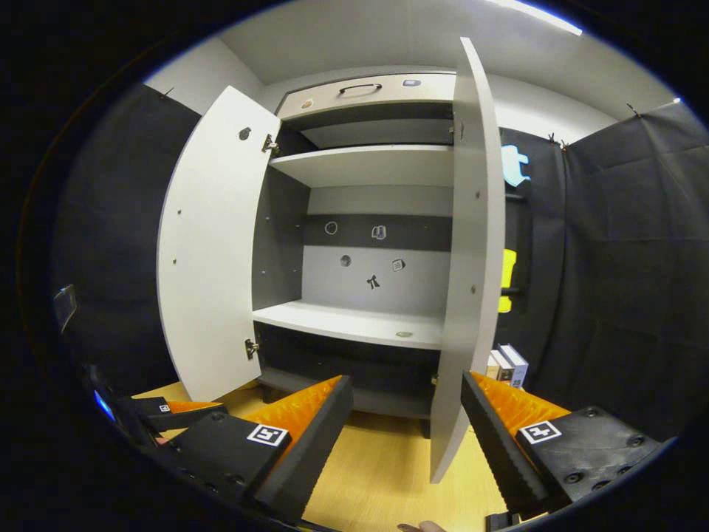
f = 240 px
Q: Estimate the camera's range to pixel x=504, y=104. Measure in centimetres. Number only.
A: 95.1
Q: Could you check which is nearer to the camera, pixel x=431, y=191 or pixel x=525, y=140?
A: pixel x=431, y=191
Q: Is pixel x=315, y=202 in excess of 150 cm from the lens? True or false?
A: False
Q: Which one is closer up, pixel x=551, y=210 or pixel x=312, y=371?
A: pixel x=312, y=371
